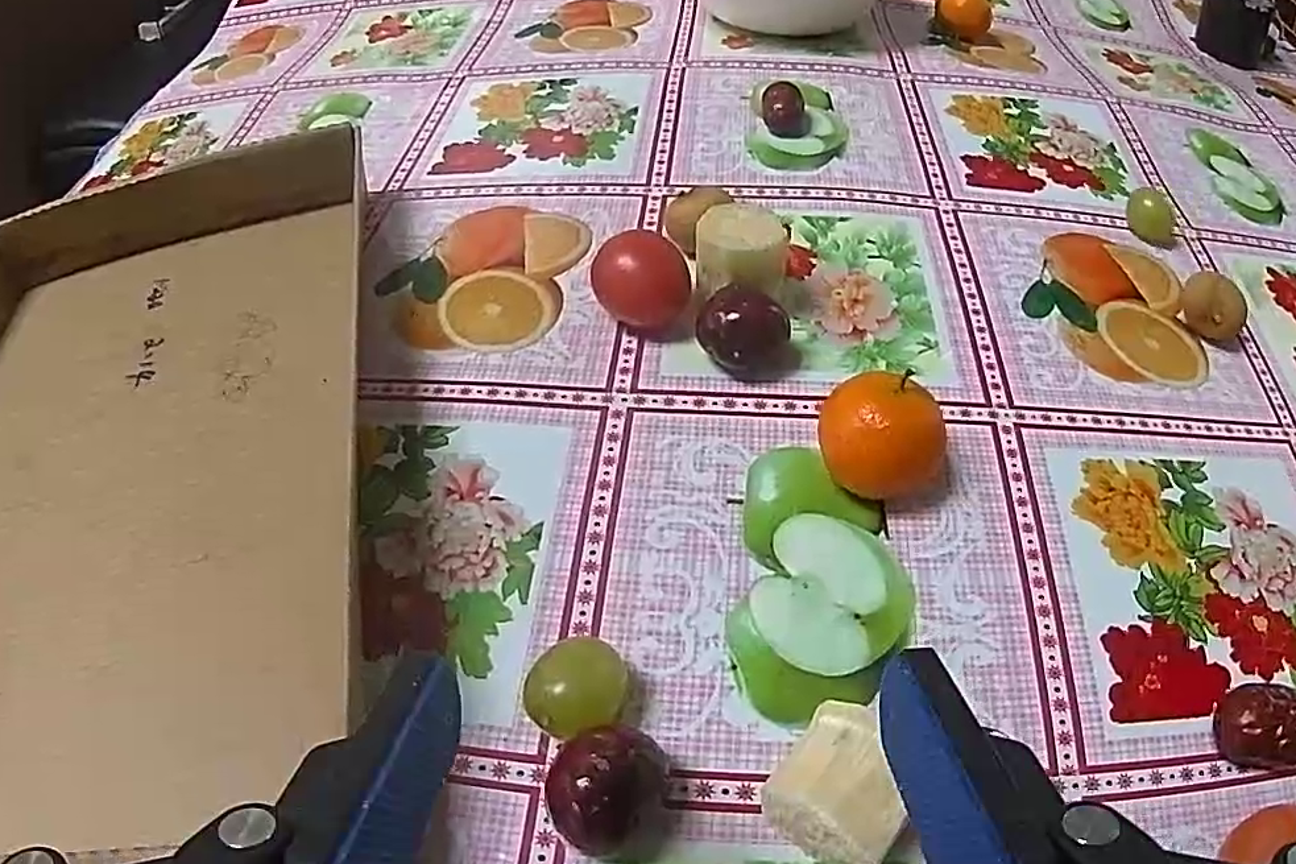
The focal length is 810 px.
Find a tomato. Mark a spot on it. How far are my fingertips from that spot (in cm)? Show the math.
Where the fingertips would meet: pixel (666, 664), depth ≈ 13.1 cm
Tomato: pixel (638, 268), depth ≈ 26.3 cm
Forward = object depth − fingertip depth = 26.3 − 13.1 = 13.2 cm
Right of the fingertips ≈ -0.9 cm
Down from the fingertips ≈ -9.5 cm
Straight-line distance = √(forward² + right² + down²) = √(13.2² + (-0.9)² + (-9.5)²) = 16.3 cm
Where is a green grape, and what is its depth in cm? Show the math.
Position in the image: (579, 679)
Edges: (522, 701), (628, 670)
Span in pixels = √((628 − 522)² + (701 − 670)²) = 110 px
Physical span ≈ 2.5 cm
Depth = focal length × physical span / span in pixels = 810 × 2.5 / 110 = 18.4 cm
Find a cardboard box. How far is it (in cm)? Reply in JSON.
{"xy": [82, 632], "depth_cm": 19.4}
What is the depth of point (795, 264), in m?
0.300
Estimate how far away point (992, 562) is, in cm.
21.3
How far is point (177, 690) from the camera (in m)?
0.185
